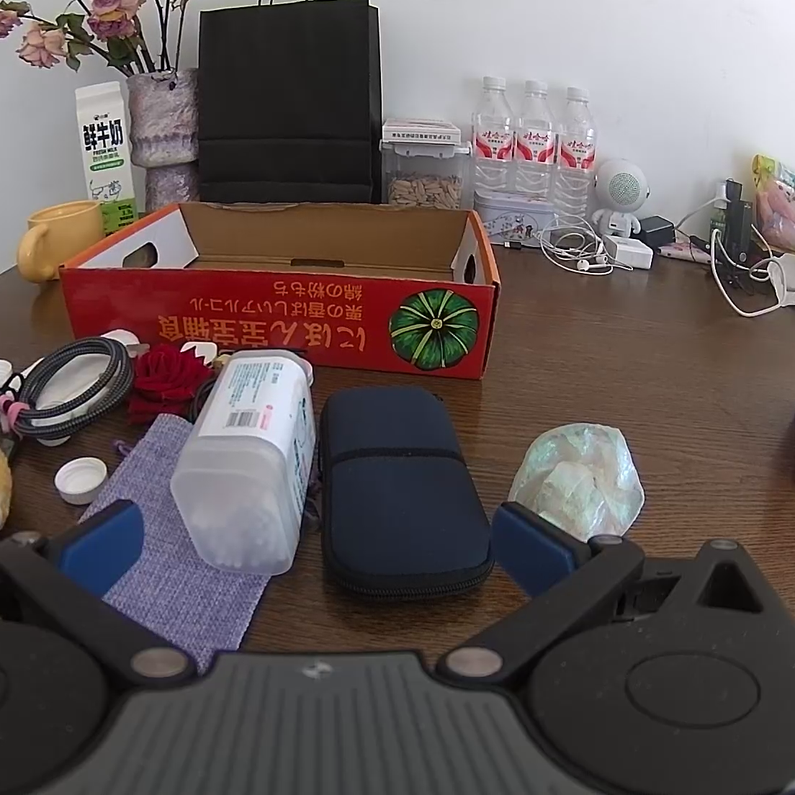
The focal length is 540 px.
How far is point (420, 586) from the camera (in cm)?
19.7
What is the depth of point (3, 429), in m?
0.311
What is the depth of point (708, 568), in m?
0.067
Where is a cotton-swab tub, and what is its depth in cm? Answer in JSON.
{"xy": [250, 457], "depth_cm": 19.3}
